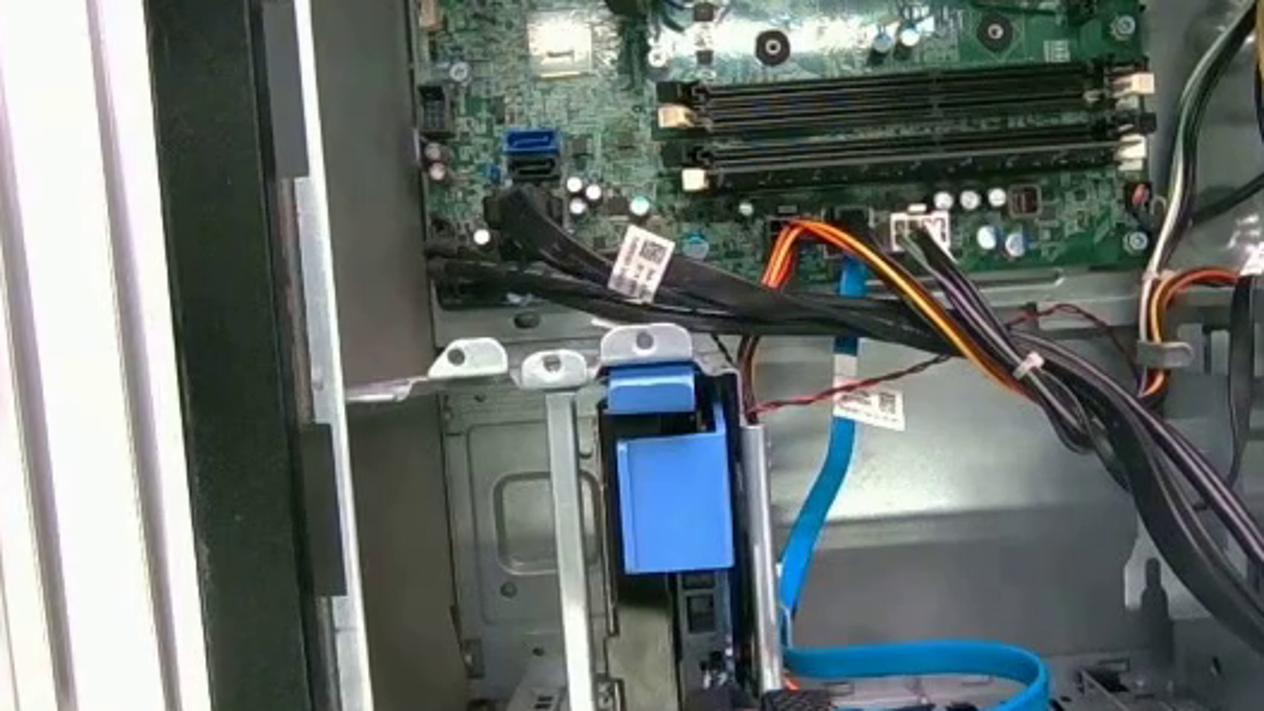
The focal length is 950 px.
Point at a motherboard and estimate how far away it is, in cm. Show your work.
Location: (712, 15)
Edges: (415, 28), (1143, 28)
Size in pixels = 1143 - 415 = 728 px
Physical size ≈ 24.6 cm
Depth = focal length * physical size / size in pixels = 950 * 24.6 / 728 = 32.1 cm
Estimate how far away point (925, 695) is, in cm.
33.9
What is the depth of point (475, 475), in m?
0.34
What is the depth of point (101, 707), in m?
0.35
